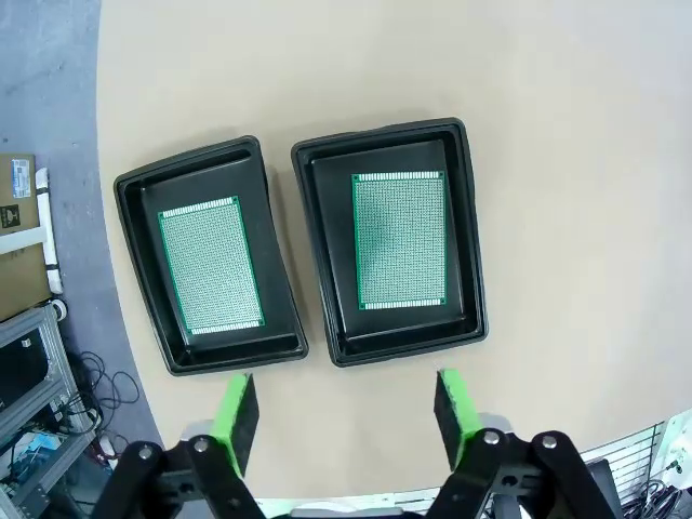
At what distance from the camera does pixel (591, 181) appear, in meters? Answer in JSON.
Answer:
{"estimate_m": 0.323}
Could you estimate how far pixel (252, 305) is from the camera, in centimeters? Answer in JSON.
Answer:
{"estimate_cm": 34.4}
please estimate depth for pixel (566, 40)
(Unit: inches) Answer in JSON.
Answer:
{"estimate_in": 11.6}
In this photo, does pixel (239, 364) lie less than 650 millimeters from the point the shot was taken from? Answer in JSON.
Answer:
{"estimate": true}
